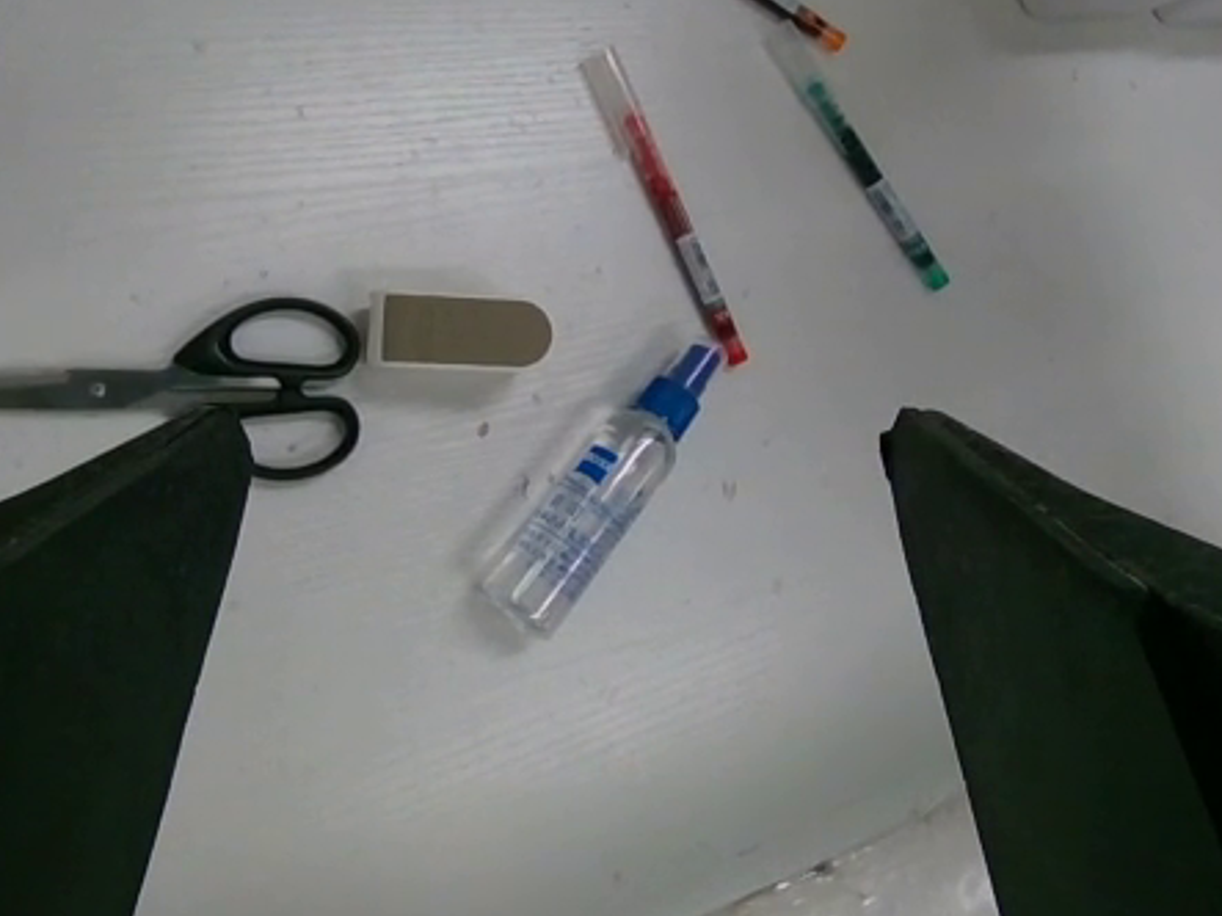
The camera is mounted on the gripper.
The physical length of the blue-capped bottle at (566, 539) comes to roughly thirteen centimetres.
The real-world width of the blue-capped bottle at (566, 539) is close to three centimetres.
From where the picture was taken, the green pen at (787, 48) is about forty-eight centimetres away.
